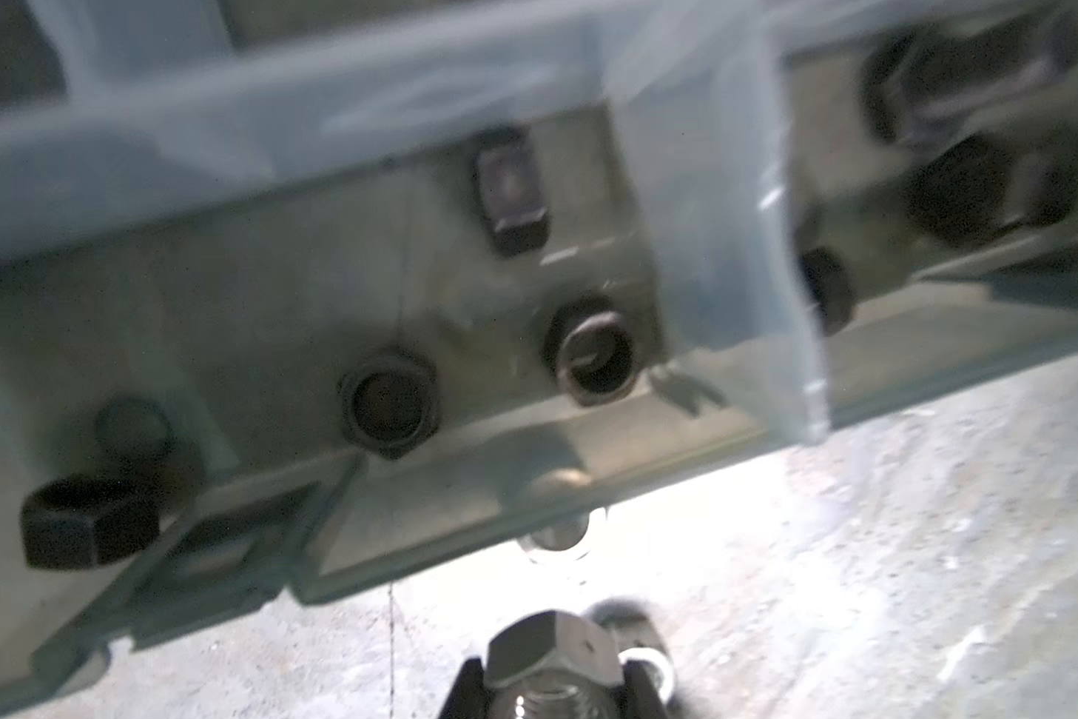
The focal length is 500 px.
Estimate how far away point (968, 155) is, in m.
0.11
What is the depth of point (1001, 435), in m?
0.15
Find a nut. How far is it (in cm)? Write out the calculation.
Position in the image: (89, 521)
Endpoints: (89, 476), (89, 569)
Size in the image = 569 - 476 = 93 px
Actual size ≈ 1.9 cm
Depth = focal length · actual size / size in the image = 500 · 1.9 / 93 = 10.2 cm
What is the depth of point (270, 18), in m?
0.10
